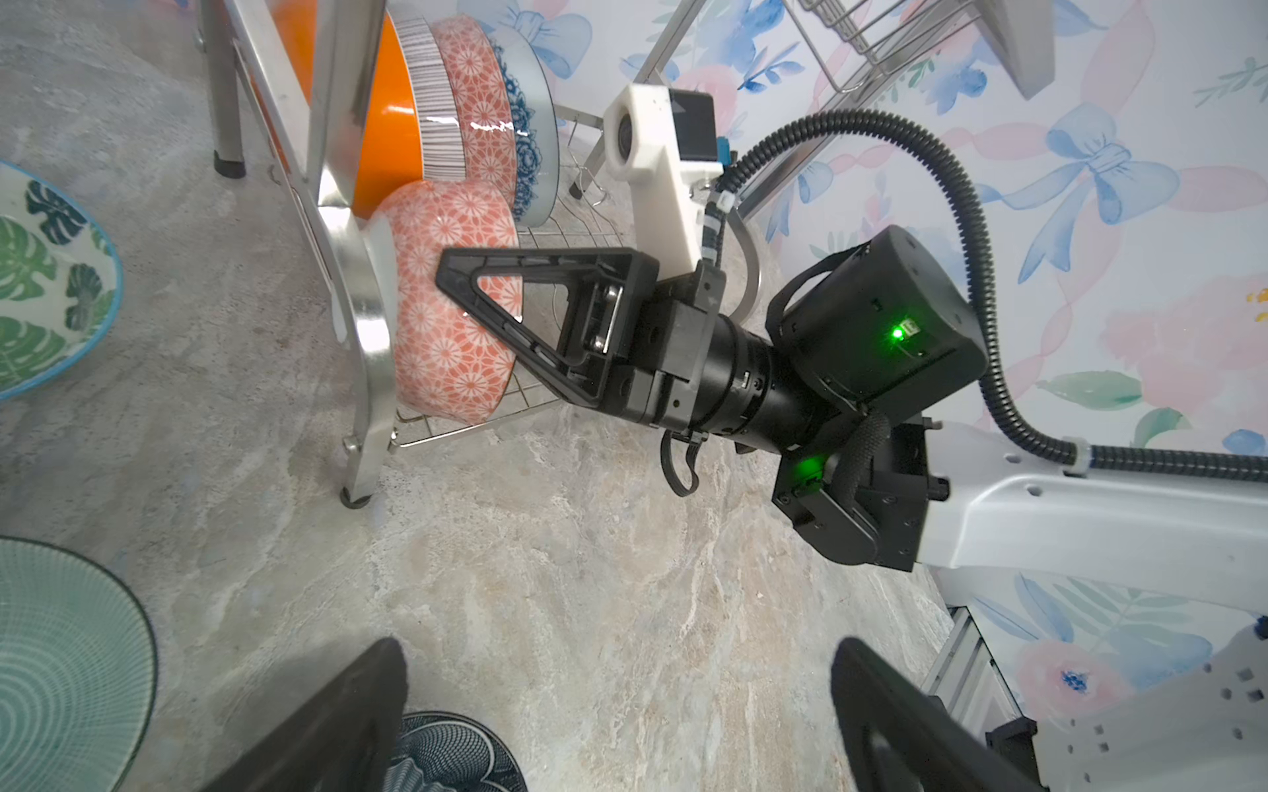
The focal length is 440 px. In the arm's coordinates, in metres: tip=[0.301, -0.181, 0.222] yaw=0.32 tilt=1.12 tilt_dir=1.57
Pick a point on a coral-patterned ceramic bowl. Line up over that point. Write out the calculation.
Coral-patterned ceramic bowl: at (438, 356)
Going straight down, the gripper lands at: (407, 687)
Error right in the image: about -0.039 m (measured parallel to the ground, though from here the point appears right of the landing spot)
Error up in the image: about 0.117 m
Image right, in the arm's axes = (cos(yaw), sin(yaw)) = (cos(0.32), sin(0.32)) = (0.949, 0.315)
Image up, in the arm's axes = (-sin(yaw), cos(yaw)) = (-0.315, 0.949)
Move = error right * image right + error up * image up = -0.039 * (0.949, 0.315) + 0.117 * (-0.315, 0.949) = (-0.074, 0.099) m
Goal = tip + move = (0.301, -0.181) + (-0.074, 0.099) = (0.227, -0.082) m
Length of the move = sqrt((-0.074)^2 + 0.099^2) = 0.124 m
Lined up to begin with (within 0.02 m)? 0.124 >= 0.02, so no
